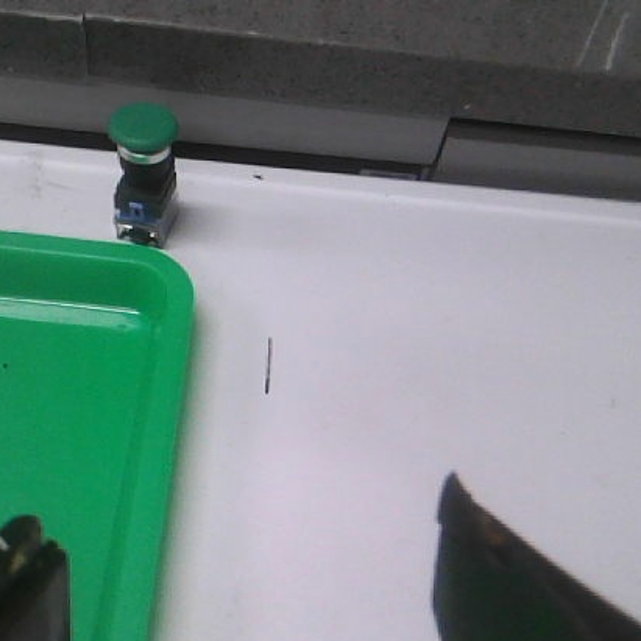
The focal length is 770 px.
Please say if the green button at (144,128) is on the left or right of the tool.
Left.
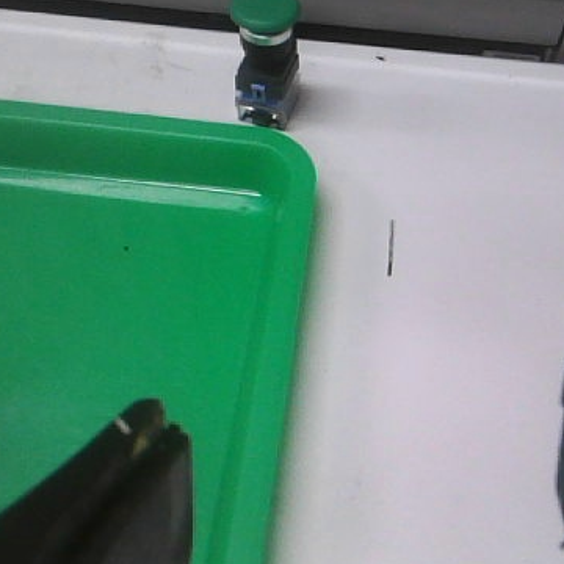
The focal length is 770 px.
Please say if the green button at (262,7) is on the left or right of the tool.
Left.
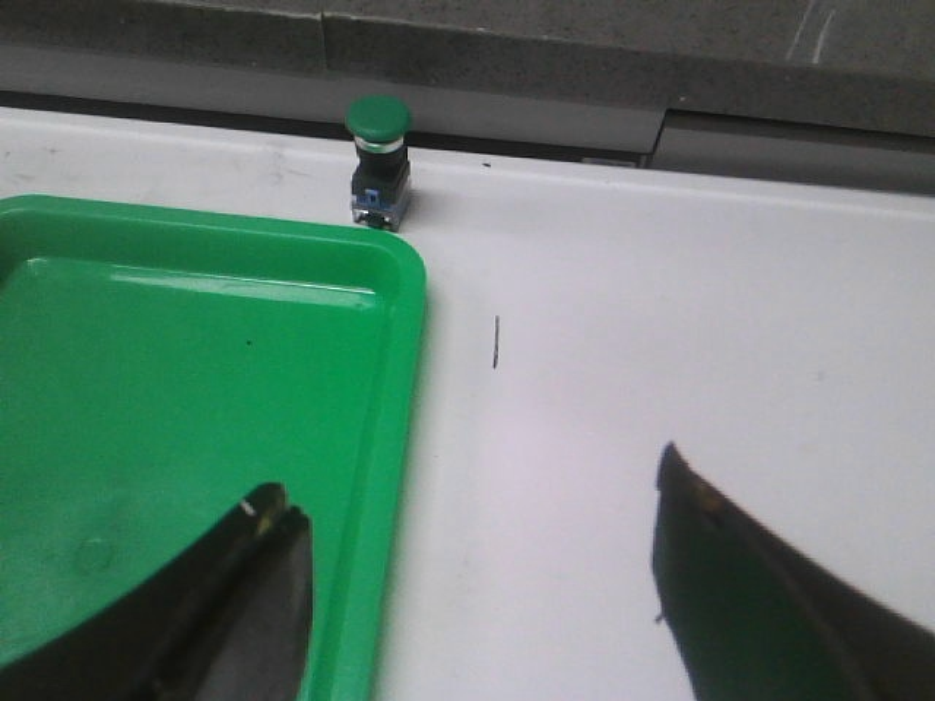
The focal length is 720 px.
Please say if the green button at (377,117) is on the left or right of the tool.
Left.
